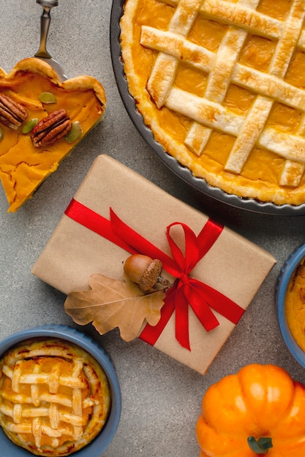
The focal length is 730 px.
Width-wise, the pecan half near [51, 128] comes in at 1.9 centimeters.
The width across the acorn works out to 2.0 centimeters.
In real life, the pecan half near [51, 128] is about 3.2 centimeters long.
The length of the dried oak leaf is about 6.7 centimeters.
